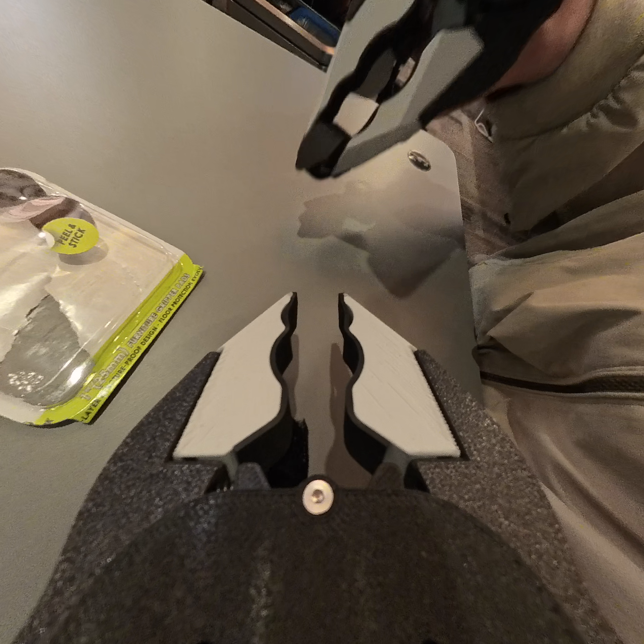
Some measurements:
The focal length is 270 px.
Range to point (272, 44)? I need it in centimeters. ~32.2 cm.
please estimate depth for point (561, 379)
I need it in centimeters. ~21.2 cm.
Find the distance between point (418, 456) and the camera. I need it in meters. ~0.063 m.
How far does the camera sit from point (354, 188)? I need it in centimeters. ~27.5 cm.
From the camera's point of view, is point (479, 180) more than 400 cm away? No.
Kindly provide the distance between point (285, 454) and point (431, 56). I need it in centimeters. ~23.8 cm.
